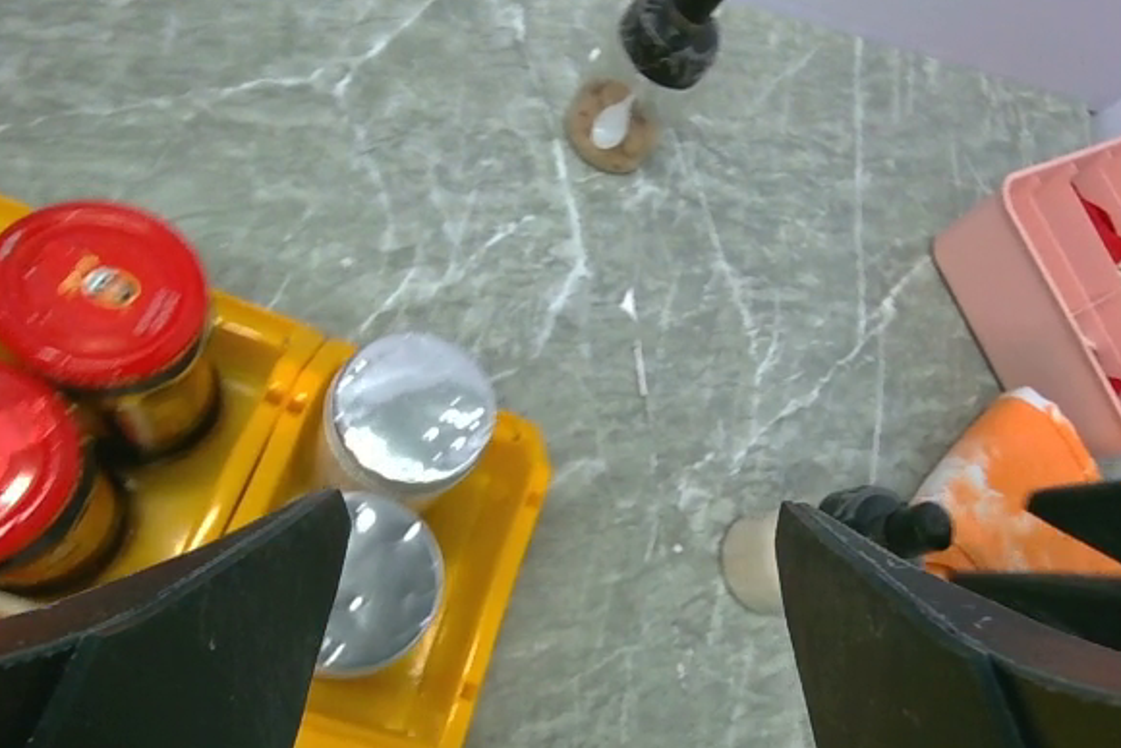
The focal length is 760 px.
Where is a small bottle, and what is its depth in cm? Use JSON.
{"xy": [660, 51], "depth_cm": 43.1}
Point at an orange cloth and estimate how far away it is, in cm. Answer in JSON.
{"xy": [1021, 449], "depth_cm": 54.5}
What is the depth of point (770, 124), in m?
0.60
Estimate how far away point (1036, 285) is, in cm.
56.5
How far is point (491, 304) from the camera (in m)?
0.46
